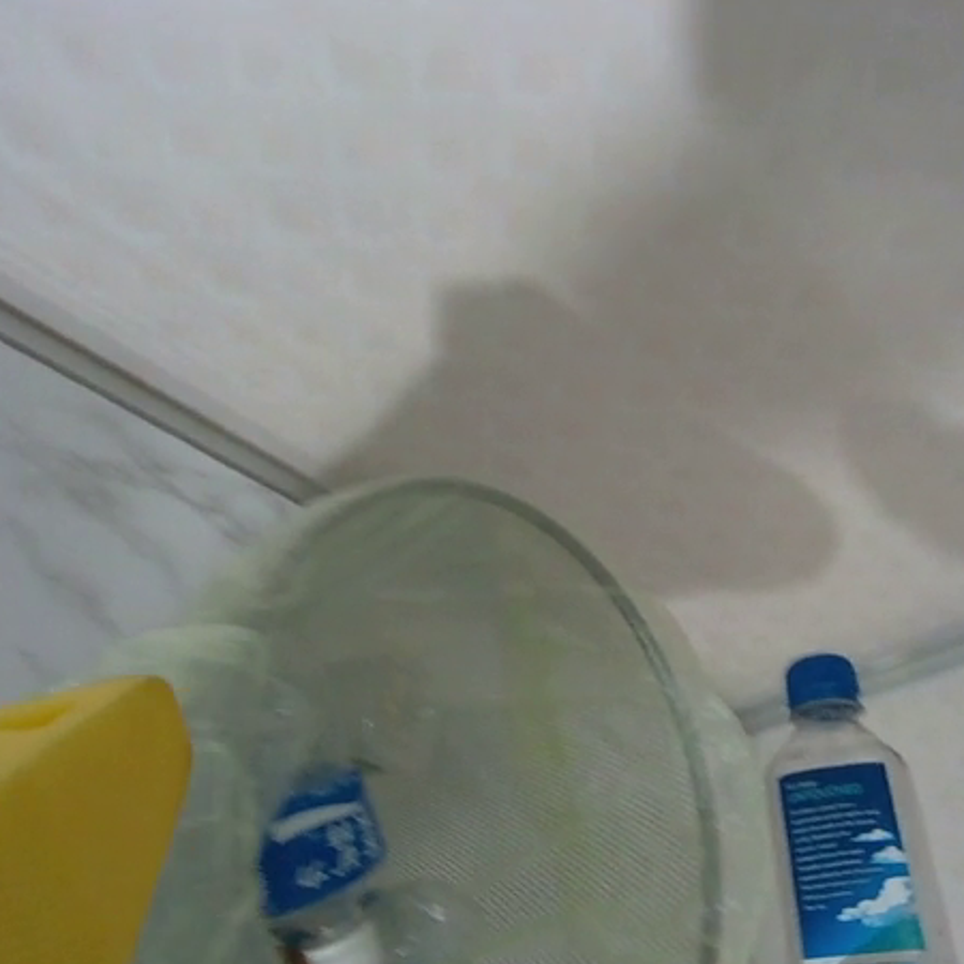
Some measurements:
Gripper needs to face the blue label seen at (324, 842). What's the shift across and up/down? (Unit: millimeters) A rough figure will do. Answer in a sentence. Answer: You point straight at the blue label seen at (324, 842) after moving 126 mm to the left and 255 mm down.
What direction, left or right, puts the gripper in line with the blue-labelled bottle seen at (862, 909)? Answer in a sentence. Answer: To line up with the blue-labelled bottle seen at (862, 909), the gripper must shift right.
